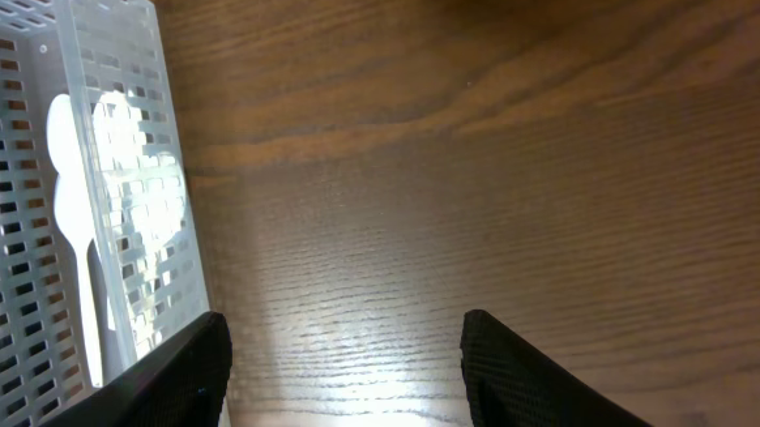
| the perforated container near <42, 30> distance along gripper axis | 234 mm. |
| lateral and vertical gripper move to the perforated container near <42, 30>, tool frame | Left by 205 mm, up by 51 mm. |
